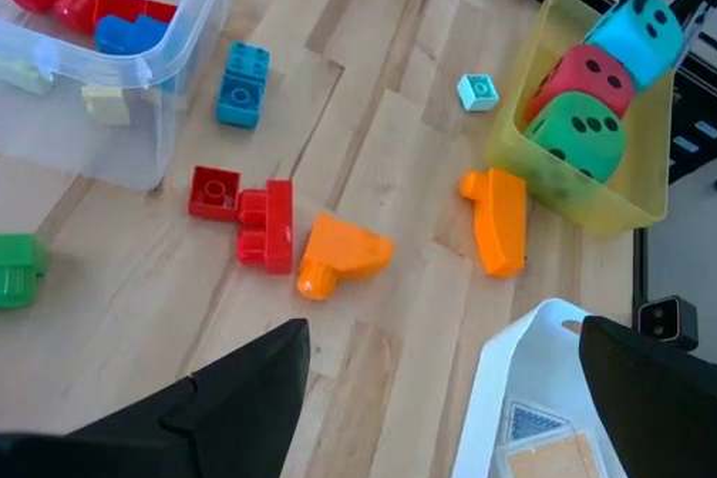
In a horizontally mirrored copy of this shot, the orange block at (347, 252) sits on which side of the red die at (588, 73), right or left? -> right
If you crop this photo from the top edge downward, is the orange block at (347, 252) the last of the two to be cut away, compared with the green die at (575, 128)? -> yes
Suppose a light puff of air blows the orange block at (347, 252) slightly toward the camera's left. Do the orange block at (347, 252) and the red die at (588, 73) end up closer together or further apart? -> further apart
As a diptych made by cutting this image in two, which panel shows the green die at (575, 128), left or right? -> right
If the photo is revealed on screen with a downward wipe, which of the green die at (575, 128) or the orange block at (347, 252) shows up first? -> the green die
